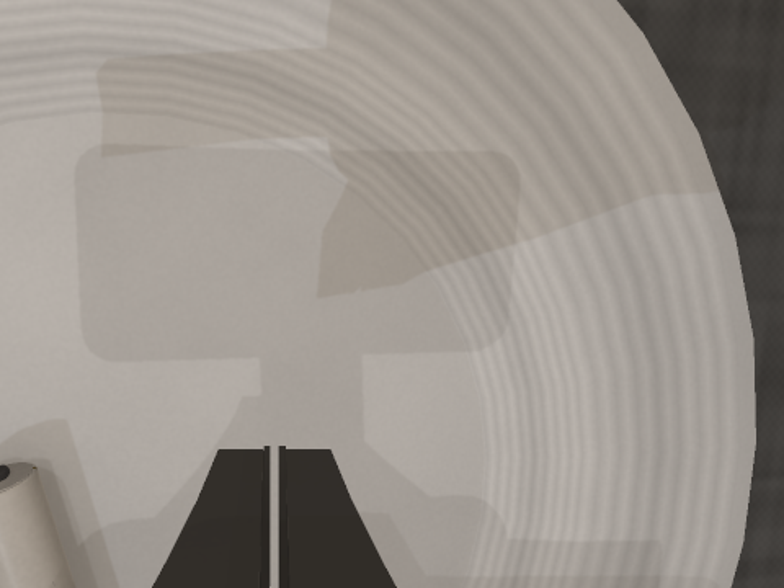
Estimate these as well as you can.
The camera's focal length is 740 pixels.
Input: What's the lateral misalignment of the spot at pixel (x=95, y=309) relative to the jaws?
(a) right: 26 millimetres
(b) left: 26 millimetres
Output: (b)
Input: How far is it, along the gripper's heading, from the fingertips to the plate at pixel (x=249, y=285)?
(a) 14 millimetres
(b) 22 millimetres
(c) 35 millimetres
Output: (c)
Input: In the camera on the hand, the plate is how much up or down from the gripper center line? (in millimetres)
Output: Up: 9 millimetres
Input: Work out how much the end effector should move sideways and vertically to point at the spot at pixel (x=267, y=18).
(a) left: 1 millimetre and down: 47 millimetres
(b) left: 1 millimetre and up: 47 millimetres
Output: (b)
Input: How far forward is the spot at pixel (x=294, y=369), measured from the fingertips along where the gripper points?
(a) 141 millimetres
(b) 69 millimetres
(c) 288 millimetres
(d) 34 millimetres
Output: (d)
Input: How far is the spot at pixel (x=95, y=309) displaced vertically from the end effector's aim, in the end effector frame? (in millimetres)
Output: Up: 8 millimetres
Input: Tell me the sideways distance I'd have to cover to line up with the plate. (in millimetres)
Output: Left: 4 millimetres
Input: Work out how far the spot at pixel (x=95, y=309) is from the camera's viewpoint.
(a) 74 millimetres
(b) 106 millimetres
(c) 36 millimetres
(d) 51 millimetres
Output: (b)
